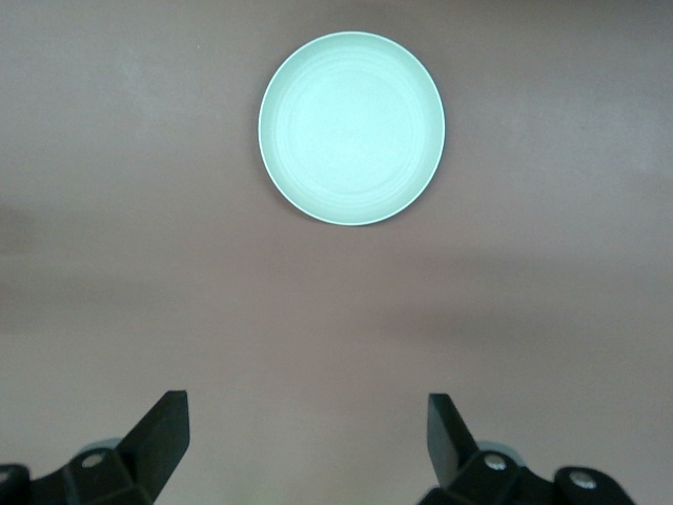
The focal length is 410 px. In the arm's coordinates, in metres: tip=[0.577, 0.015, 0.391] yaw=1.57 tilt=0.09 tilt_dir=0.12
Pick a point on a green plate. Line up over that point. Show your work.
Green plate: pixel (351, 115)
Spot straight below the gripper: (324, 239)
Offset right in the picture ≈ 0.036 m
Offset up in the picture ≈ 0.158 m
Picture right, in the arm's axes = (cos(yaw), sin(yaw)) = (cos(1.57), sin(1.57)) = (0.001, 1.000)
Picture up, in the arm's axes = (-sin(yaw), cos(yaw)) = (-1.000, 0.001)
Move = offset right × picture right + offset up × picture up = 0.036 × (0.001, 1.000) + 0.158 × (-1.000, 0.001) = (-0.158, 0.036) m
New position = tip + move = (0.577, 0.015) + (-0.158, 0.036) = (0.419, 0.051) m
Distance to move = √((-0.158)² + 0.036²) = 0.162 m
Lined up before the move (within 0.02 m)? 0.162 ≥ 0.02, so no
